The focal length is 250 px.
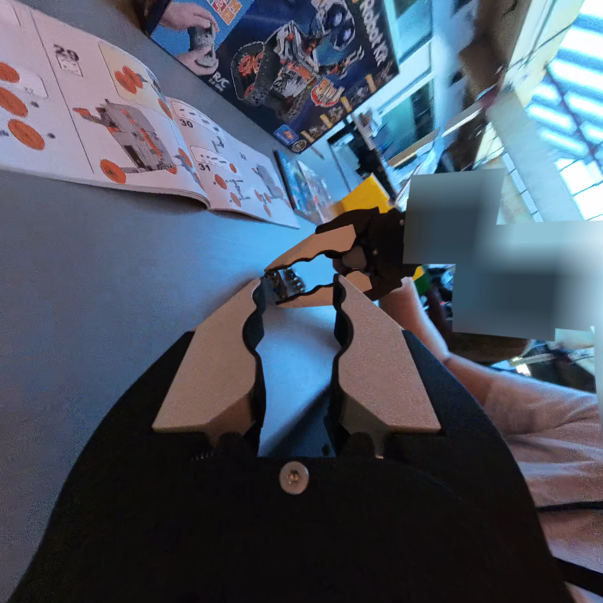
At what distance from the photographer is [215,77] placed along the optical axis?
1.073 feet

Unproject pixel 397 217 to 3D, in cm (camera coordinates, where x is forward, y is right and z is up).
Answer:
(26.3, 9.9, 8.8)

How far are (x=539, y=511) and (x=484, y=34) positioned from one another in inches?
306.54

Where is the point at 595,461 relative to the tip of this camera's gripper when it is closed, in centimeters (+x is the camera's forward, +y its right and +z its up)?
(12.2, 32.0, -18.8)

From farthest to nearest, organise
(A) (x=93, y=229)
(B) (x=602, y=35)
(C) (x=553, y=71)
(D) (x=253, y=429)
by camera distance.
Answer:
(C) (x=553, y=71)
(B) (x=602, y=35)
(D) (x=253, y=429)
(A) (x=93, y=229)

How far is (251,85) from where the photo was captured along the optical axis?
1.163 feet

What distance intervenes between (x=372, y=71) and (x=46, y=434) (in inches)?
22.25

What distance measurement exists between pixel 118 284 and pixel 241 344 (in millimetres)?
111

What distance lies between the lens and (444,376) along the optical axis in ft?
0.250

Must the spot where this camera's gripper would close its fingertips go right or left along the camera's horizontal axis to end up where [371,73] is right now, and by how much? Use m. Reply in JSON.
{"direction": "right", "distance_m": 0.113}

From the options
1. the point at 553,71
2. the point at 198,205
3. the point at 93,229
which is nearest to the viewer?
the point at 93,229

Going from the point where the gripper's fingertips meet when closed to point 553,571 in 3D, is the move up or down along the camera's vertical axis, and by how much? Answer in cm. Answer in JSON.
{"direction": "down", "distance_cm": 5.9}

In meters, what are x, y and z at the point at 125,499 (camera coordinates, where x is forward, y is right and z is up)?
(0.050, -0.035, -0.039)

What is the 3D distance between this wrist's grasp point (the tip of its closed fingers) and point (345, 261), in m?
0.145

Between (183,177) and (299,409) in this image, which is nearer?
(183,177)

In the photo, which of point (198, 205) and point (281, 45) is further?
point (281, 45)

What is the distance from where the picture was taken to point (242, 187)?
0.297 metres

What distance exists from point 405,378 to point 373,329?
0.023 meters

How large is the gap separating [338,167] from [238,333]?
97.5 cm

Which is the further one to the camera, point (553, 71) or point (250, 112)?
point (553, 71)

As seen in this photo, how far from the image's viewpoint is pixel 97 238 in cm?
15.0

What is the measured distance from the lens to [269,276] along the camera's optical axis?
0.260 metres

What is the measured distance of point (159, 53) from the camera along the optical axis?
272 millimetres

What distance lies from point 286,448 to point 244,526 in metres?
0.165

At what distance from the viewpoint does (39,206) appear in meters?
0.133

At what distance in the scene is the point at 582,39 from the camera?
4.139 metres

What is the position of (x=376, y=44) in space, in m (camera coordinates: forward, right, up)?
(0.365, 0.109, 0.371)
